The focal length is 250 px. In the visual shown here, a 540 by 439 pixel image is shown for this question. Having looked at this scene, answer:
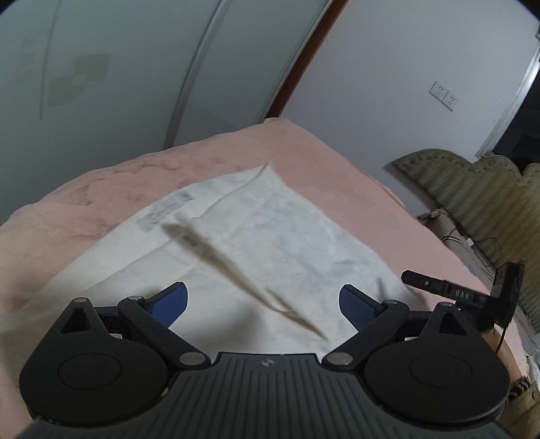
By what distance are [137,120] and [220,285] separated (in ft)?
2.201

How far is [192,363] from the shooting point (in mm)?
61

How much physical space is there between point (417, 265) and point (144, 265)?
1.619 feet

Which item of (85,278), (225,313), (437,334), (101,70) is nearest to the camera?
(437,334)

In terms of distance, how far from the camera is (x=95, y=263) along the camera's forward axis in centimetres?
16.0

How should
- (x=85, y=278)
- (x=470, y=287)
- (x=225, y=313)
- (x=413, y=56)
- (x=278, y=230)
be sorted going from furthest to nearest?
(x=413, y=56)
(x=470, y=287)
(x=278, y=230)
(x=225, y=313)
(x=85, y=278)

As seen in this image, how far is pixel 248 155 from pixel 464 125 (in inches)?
52.09

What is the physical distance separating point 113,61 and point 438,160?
4.837 feet

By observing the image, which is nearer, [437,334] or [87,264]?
[437,334]

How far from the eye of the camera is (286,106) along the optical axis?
55.14 inches

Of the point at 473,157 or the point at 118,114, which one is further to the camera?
the point at 473,157

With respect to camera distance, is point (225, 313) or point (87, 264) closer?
point (87, 264)

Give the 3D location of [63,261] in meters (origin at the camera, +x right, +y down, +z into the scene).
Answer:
(-0.161, 0.024, 0.149)

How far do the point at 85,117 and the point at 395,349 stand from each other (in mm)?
720

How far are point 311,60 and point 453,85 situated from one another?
2.705 feet

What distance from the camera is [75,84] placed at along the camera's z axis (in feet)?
1.231

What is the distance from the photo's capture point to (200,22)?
53.1 centimetres

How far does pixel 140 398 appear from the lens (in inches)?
1.73

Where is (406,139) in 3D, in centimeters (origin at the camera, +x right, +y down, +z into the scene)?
(76.8, -50.4, 117.6)

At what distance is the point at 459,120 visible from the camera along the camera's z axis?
0.971 m

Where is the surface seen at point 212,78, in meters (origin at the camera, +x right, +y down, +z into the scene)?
(-0.206, -0.561, 0.794)

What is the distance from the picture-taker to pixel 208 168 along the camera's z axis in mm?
318

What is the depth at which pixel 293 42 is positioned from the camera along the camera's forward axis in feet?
3.303
